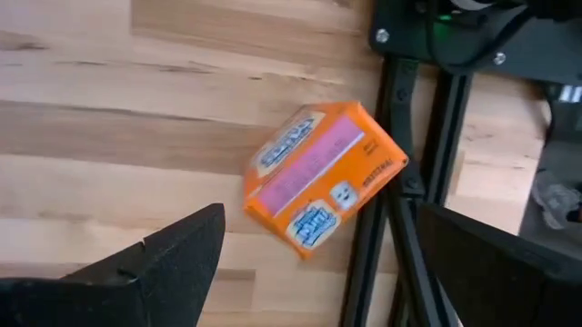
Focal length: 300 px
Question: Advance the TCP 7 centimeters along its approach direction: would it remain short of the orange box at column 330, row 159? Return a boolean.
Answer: False

